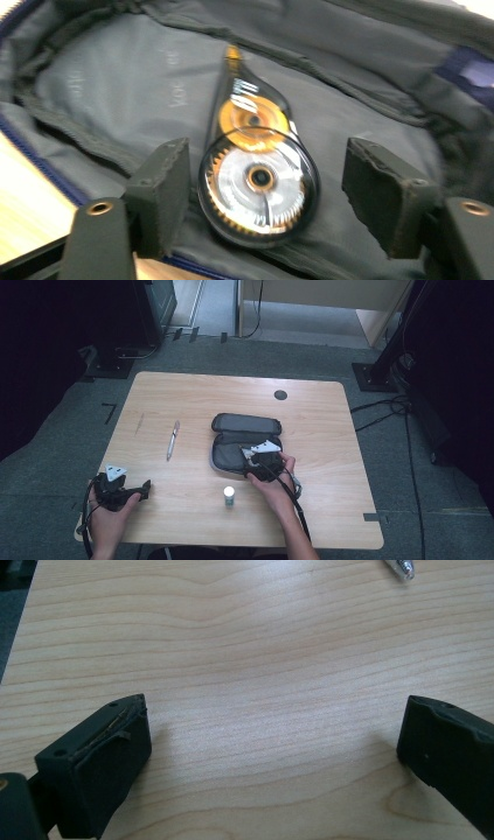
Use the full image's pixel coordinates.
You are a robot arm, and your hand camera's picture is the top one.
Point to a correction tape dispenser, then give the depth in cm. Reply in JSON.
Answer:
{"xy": [257, 163], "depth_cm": 10.3}

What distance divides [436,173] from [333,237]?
62 millimetres

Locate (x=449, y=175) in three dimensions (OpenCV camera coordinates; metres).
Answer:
(0.094, 0.017, 0.116)

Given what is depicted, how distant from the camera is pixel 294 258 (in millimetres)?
97

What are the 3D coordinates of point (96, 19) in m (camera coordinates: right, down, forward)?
(-0.086, -0.069, 0.143)

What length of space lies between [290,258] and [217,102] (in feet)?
0.258

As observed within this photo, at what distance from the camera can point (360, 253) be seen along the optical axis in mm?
101

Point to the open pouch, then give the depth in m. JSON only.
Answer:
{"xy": [105, 87], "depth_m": 0.127}

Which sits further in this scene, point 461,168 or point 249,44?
point 249,44

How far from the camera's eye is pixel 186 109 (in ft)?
0.425

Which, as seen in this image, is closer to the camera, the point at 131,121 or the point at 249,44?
the point at 131,121

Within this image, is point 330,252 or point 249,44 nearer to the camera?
point 330,252

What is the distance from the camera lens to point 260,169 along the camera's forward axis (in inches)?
4.05

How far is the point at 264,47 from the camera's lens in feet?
0.474

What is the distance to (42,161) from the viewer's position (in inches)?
3.49

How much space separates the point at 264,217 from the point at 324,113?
0.211ft

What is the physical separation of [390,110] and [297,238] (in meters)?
0.085

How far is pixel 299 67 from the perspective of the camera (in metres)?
0.140

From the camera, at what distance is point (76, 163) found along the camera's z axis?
3.92 inches
